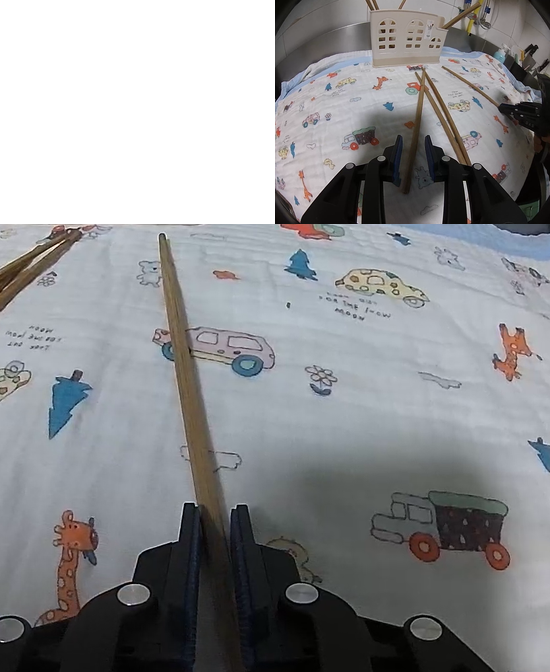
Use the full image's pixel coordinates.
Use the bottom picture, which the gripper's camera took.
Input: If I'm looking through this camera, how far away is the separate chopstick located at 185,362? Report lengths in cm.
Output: 16.5 cm
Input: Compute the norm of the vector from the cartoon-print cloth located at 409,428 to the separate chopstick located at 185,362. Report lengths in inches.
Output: 3.8 in
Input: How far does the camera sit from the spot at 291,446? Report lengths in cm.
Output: 15.0 cm
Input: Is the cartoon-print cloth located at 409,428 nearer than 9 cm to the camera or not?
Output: no
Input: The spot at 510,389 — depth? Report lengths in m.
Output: 0.181 m
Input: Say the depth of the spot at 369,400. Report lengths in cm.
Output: 16.7 cm
